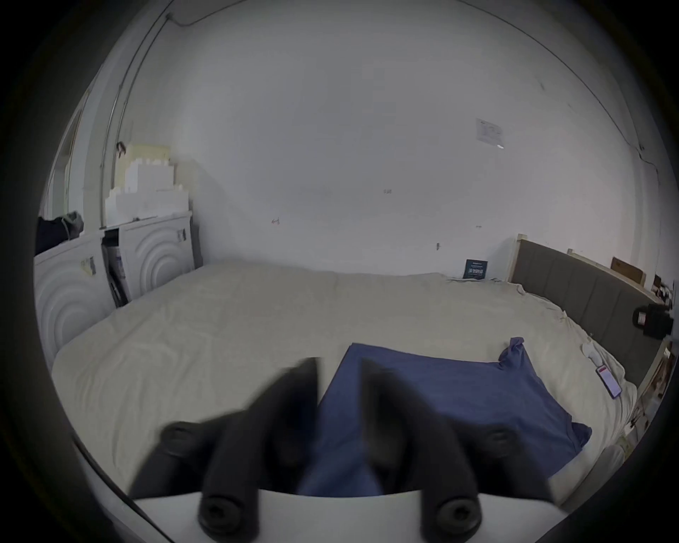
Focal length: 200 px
How much more depth does the spot at (295, 278) have than the spot at (514, 327) in meters?
=> Around 0.421 metres, I think.
What's the camera depth reading for the spot at (187, 177) in meters?
=> 1.089 metres, roughly.
Which is the far one, the spot at (350, 350) or the spot at (286, 297)?
=> I'd go with the spot at (286, 297).
Which is further into the scene, the spot at (318, 230) or the spot at (342, 368)?
=> The spot at (318, 230) is further.
Give the 3D distance separating the spot at (286, 297) and the spot at (350, 350). Give it in meters.
=> I get 0.378 metres.
